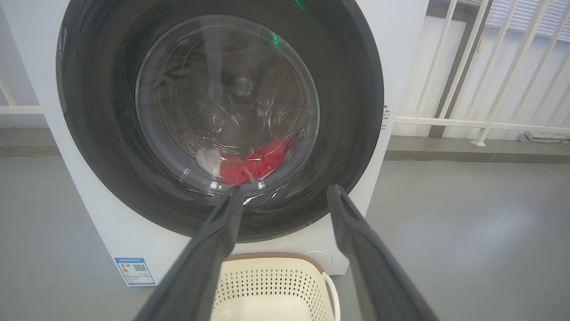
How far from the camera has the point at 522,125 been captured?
148.6 cm

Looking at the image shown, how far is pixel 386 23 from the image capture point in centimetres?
32.2

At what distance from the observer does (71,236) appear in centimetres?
73.1

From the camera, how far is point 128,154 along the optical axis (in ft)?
1.171

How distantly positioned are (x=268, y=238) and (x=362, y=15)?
1.342ft

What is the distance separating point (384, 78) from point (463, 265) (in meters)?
0.743

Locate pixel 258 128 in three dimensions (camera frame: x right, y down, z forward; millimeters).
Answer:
(-57, -91, 458)

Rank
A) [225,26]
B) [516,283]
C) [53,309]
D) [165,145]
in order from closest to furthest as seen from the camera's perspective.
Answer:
1. [225,26]
2. [165,145]
3. [53,309]
4. [516,283]

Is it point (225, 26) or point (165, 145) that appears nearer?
point (225, 26)

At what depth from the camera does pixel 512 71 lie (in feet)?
4.265

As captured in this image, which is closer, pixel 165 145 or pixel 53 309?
pixel 165 145

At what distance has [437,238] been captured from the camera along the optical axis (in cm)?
82.6

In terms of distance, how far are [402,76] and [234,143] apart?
13.91 inches

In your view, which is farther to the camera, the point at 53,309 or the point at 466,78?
the point at 466,78

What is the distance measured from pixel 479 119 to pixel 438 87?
0.424 metres

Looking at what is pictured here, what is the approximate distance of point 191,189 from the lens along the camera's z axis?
0.428 metres

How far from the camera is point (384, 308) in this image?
0.055 meters

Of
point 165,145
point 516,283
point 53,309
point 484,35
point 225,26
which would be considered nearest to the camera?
point 225,26

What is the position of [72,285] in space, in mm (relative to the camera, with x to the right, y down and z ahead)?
(-602, 321, 579)

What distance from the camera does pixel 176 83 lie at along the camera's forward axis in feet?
1.228

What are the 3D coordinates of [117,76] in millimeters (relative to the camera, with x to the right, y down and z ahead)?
(-246, -140, 308)

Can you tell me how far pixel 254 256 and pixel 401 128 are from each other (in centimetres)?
152.3

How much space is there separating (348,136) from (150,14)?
13.04 inches
